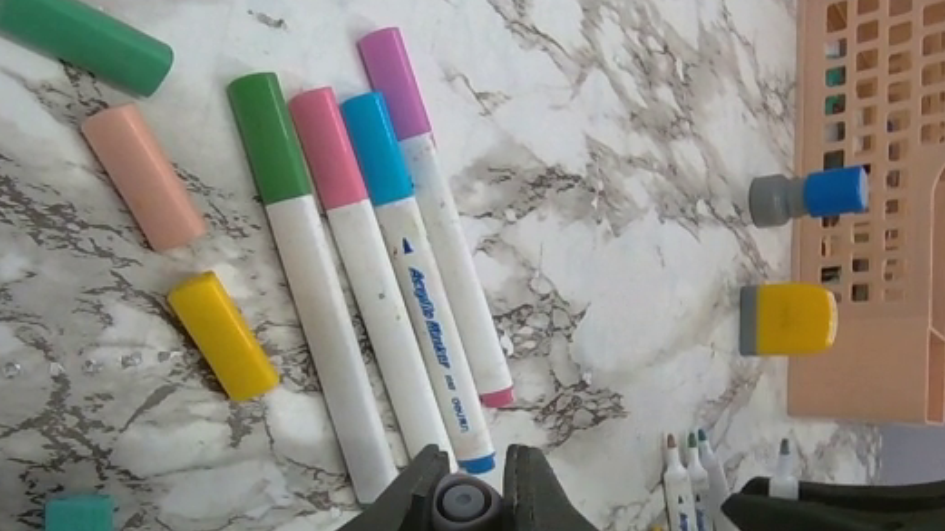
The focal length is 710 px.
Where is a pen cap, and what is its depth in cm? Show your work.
Location: (129, 151)
Opposite edges: (118, 192), (169, 161)
Size in the image = sqrt((169 - 118)**2 + (192 - 161)**2) = 60 px
Physical size ~ 1.3 cm
Depth = focal length * physical size / size in the image = 710 * 1.3 / 60 = 15.4 cm
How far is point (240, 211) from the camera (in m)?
0.177
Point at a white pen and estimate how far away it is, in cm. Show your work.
Location: (383, 48)
Opposite edges: (376, 31), (502, 407)
Size in the image = sqrt((502 - 376)**2 + (407 - 31)**2) = 397 px
Physical size ~ 12.2 cm
Depth = focal length * physical size / size in the image = 710 * 12.2 / 397 = 21.8 cm
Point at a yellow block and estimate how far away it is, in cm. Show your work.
Location: (202, 301)
Opposite edges: (187, 282), (260, 394)
Size in the image = sqrt((260 - 187)**2 + (394 - 282)**2) = 134 px
Physical size ~ 3.1 cm
Depth = focal length * physical size / size in the image = 710 * 3.1 / 134 = 16.4 cm
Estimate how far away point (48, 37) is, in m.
0.138
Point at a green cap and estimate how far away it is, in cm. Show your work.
Location: (278, 165)
Opposite edges: (248, 75), (289, 198)
Size in the image = sqrt((289 - 248)**2 + (198 - 75)**2) = 130 px
Physical size ~ 3.0 cm
Depth = focal length * physical size / size in the image = 710 * 3.0 / 130 = 16.4 cm
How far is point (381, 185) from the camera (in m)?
0.202
